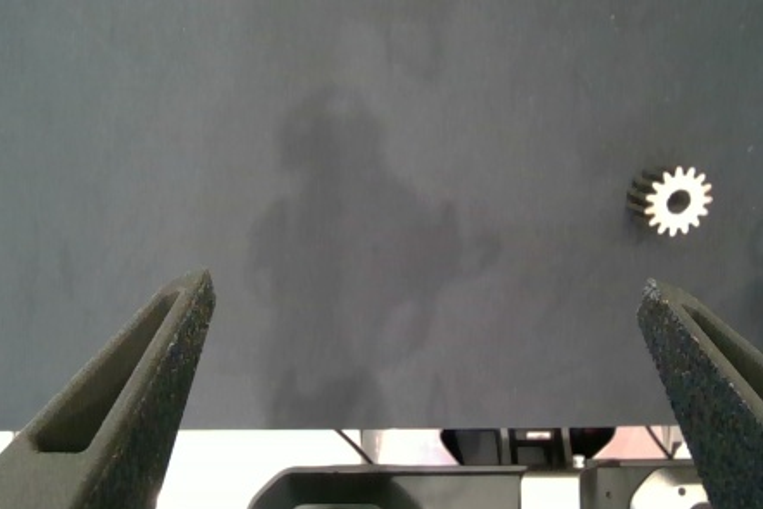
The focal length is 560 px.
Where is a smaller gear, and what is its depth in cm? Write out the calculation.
Location: (668, 192)
Opposite edges: (667, 170), (673, 235)
Span in pixels = √((673 - 667)² + (235 - 170)²) = 65 px
Real span ≈ 4.1 cm
Distance from the camera = focal length × real span / span in pixels = 560 × 4.1 / 65 = 35.3 cm
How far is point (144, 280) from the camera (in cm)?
36.5
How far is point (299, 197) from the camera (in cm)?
35.4
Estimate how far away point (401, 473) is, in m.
0.471
